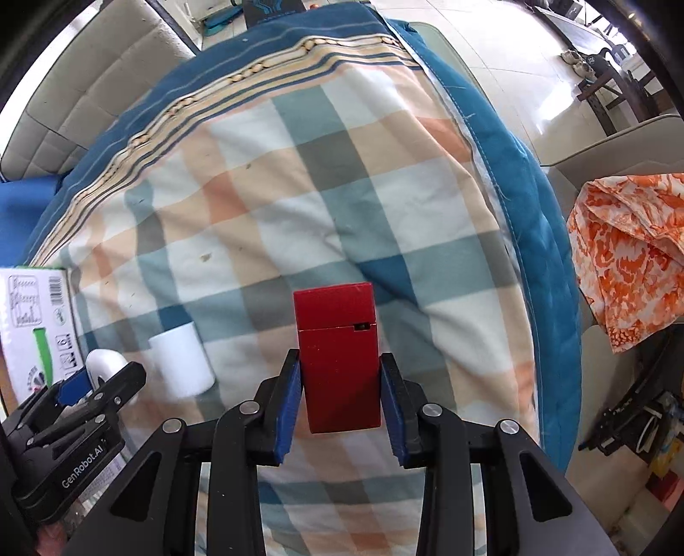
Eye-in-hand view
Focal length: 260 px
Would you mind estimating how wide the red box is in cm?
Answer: 3.3 centimetres
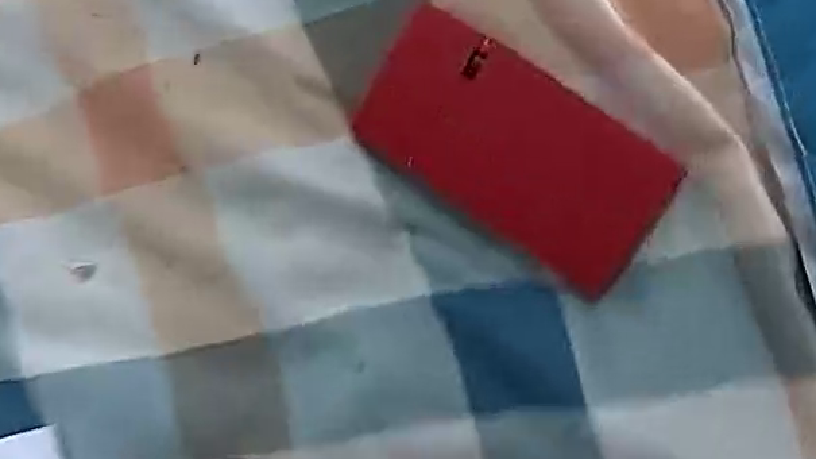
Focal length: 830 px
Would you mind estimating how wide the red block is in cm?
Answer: 3.4 centimetres
